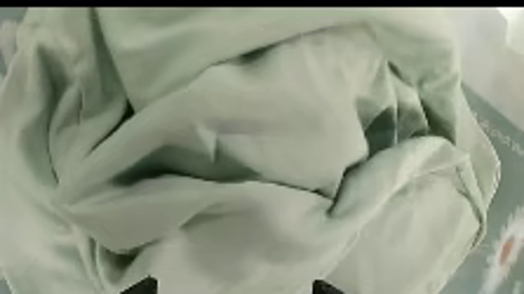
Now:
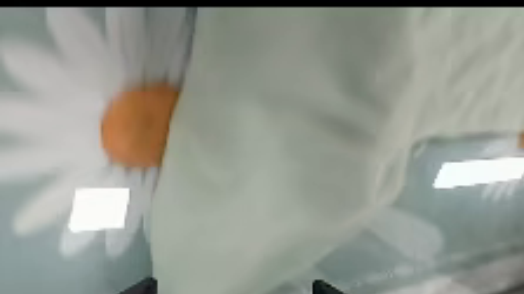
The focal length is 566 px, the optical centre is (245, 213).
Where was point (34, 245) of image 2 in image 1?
out of view
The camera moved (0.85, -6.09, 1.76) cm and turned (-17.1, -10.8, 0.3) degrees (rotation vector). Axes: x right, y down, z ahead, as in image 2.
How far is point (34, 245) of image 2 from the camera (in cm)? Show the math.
In image 1: out of view, so can't triangulate
Depth ~ 21.0 cm
